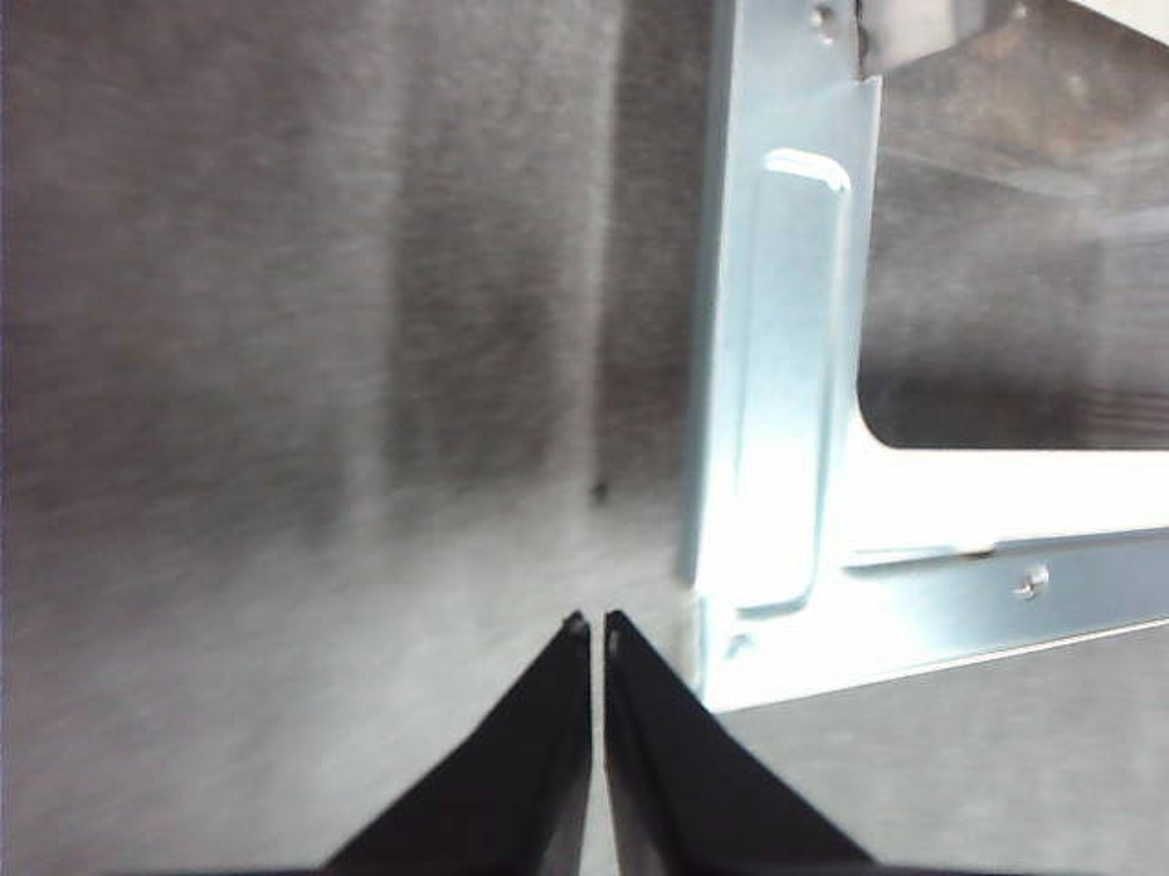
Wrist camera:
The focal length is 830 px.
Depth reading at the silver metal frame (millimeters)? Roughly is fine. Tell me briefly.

The distance from the camera to the silver metal frame is 138 mm.

